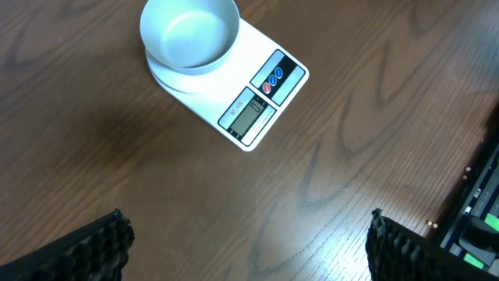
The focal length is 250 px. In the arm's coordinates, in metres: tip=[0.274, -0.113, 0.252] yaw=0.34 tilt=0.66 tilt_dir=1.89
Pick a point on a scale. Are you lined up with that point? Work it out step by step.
Scale: pixel (239, 96)
Where the gripper would land if it went straight down: (247, 203)
Gap right in the image ≈ -0.013 m
Gap up in the image ≈ 0.146 m
Image right, in the arm's axes = (cos(yaw), sin(yaw)) = (cos(0.34), sin(0.34)) = (0.943, 0.333)
Image up, in the arm's axes = (-sin(yaw), cos(yaw)) = (-0.333, 0.943)
Move = gap right × image right + gap up × image up = -0.013 × (0.943, 0.333) + 0.146 × (-0.333, 0.943) = (-0.061, 0.133) m
Goal = tip + move = (0.274, -0.113) + (-0.061, 0.133) = (0.213, 0.020) m
Length of the move = √((-0.061)² + 0.133²) = 0.146 m
Lined up (within 0.02 m)? 0.146 ≥ 0.02, so no
